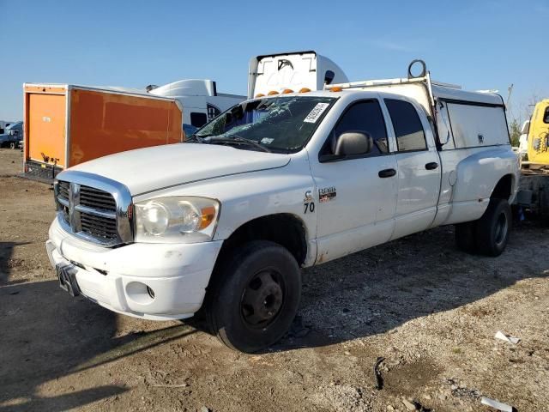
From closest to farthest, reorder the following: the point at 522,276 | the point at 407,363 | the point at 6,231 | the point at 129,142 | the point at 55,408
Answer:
1. the point at 55,408
2. the point at 407,363
3. the point at 522,276
4. the point at 6,231
5. the point at 129,142

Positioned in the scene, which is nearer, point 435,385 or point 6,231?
point 435,385

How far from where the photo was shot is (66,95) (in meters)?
8.81

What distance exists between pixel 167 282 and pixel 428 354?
6.57ft

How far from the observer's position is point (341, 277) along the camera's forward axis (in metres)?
5.14

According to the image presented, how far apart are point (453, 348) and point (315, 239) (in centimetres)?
134

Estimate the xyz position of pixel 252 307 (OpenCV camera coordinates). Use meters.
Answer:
(-0.15, 0.70, 3.23)

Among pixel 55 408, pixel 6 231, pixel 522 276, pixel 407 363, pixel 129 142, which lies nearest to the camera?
pixel 55 408

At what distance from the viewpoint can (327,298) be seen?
4.51m

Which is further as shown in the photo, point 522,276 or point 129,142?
point 129,142

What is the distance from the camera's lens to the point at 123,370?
10.2 feet

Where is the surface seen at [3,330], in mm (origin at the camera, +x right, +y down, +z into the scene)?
(-2102, 967, 3619)

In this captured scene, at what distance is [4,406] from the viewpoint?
269 cm

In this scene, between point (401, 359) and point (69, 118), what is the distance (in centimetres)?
781

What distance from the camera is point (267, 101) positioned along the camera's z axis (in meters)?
4.45

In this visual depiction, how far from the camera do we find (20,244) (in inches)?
237

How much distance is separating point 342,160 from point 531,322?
7.28 feet

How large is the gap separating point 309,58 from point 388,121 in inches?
211

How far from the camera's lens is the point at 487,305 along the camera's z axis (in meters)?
4.44

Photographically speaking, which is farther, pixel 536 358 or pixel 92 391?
pixel 536 358

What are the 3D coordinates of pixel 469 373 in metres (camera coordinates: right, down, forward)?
(1.34, 1.15, 3.22)

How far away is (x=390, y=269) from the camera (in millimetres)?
5547

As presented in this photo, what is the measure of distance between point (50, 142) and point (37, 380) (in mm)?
7631
